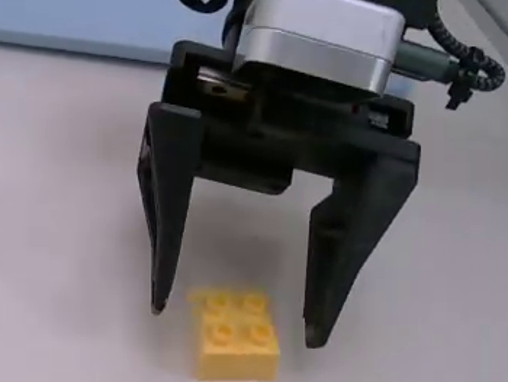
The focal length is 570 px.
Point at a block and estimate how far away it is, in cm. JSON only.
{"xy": [238, 342], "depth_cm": 23.4}
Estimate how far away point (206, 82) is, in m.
0.220
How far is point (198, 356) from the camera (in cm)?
23.6
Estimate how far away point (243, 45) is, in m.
0.167
